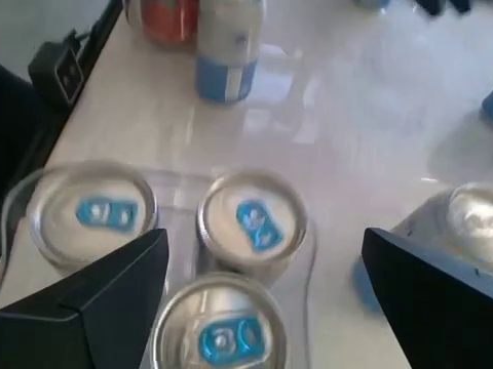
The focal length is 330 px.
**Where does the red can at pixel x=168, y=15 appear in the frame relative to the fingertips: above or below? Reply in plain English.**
The red can at pixel x=168, y=15 appears above the fingertips in the frame.

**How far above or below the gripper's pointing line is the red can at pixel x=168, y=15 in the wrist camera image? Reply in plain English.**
That's 4.2 in up, gripper frame.

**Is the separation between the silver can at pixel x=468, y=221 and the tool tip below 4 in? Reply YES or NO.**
NO.

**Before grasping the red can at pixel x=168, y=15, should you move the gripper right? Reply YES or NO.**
NO.

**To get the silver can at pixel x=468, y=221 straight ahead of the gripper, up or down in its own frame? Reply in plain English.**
It's down in the gripper's frame.

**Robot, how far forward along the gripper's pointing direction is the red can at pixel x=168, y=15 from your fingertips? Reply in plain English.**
Approx. 13.2 in.

